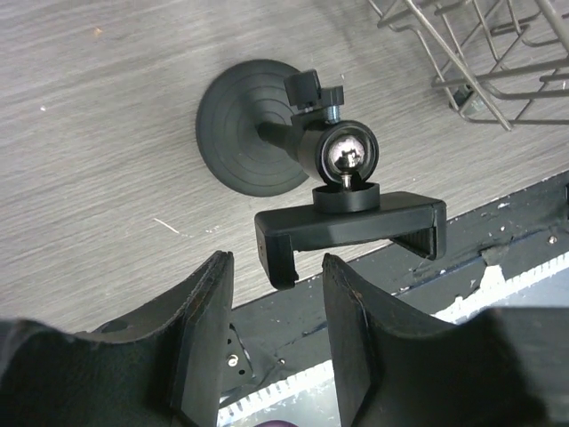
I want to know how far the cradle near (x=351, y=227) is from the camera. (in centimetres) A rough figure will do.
13
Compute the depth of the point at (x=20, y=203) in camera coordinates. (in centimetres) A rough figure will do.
27
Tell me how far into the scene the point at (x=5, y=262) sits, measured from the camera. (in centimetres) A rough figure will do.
28
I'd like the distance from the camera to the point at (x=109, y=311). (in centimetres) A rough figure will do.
31
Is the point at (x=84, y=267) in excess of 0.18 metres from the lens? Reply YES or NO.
YES.
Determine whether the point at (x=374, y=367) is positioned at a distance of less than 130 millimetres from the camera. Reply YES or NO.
YES.
